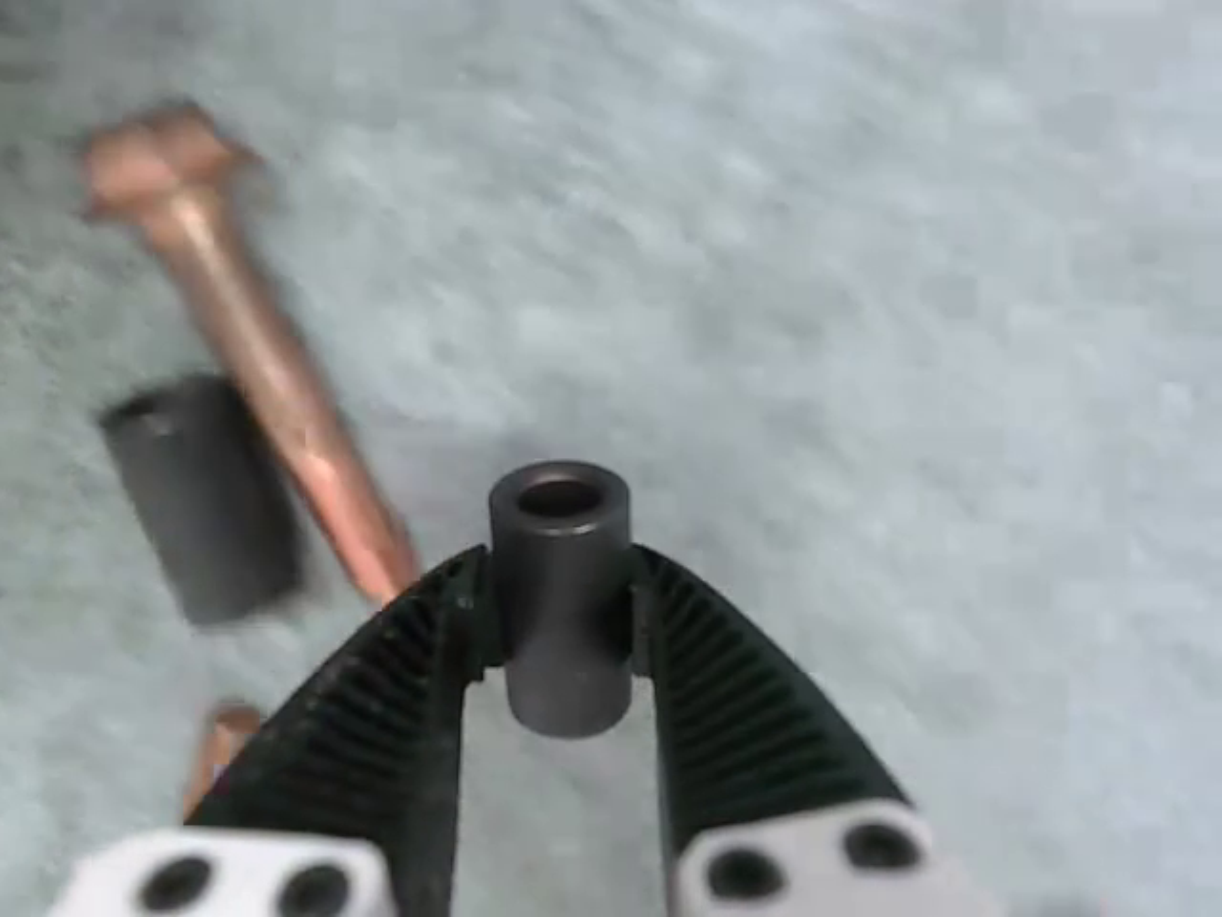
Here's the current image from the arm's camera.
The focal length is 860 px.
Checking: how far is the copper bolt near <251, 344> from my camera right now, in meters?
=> It's 0.117 meters away.
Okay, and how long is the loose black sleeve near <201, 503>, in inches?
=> I'd guess 1.4 inches.
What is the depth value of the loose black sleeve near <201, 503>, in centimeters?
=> Close to 12.1 centimeters.
